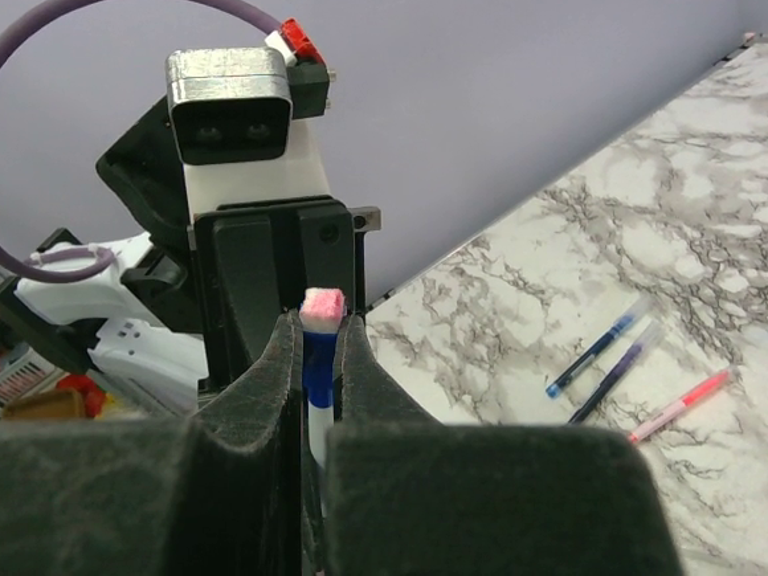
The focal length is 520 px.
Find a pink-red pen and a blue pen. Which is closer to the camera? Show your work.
Pink-red pen: pixel (711, 384), depth ~ 42.4 cm
Blue pen: pixel (638, 310), depth ~ 51.4 cm
Comparison: 42.4 < 51.4
Closer: pink-red pen
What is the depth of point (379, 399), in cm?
8.6
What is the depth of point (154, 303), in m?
0.34
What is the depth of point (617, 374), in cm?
47.5
